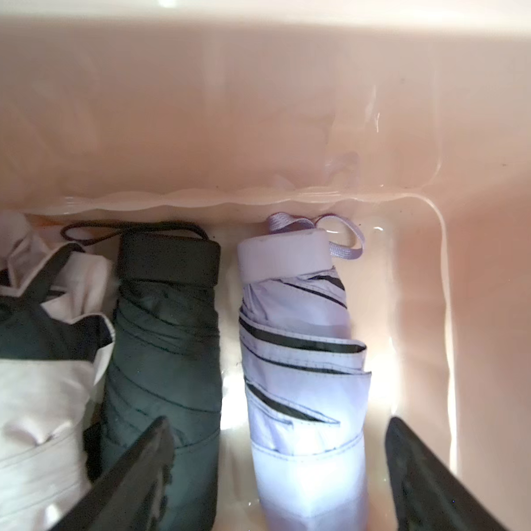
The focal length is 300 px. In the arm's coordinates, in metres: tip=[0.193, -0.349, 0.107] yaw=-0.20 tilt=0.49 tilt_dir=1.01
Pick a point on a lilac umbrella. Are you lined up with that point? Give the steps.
Lilac umbrella: at (298, 350)
Going straight down, the gripper lands at: (255, 366)
Gap right in the picture ≈ 0.021 m
Gap up in the picture ≈ 0.008 m
Picture right, in the arm's axes = (cos(yaw), sin(yaw)) = (cos(-0.20), sin(-0.20)) = (0.980, -0.199)
Picture up, in the arm's axes = (-sin(yaw), cos(yaw)) = (0.199, 0.980)
Move = gap right * picture right + gap up * picture up = 0.021 * (0.980, -0.199) + 0.008 * (0.199, 0.980) = (0.022, 0.004) m
Goal = tip + move = (0.193, -0.349) + (0.022, 0.004) = (0.215, -0.345) m
Distance to move = sqrt(0.022^2 + 0.004^2) = 0.022 m
Lined up (within 0.02 m)? 0.022 >= 0.02, so no
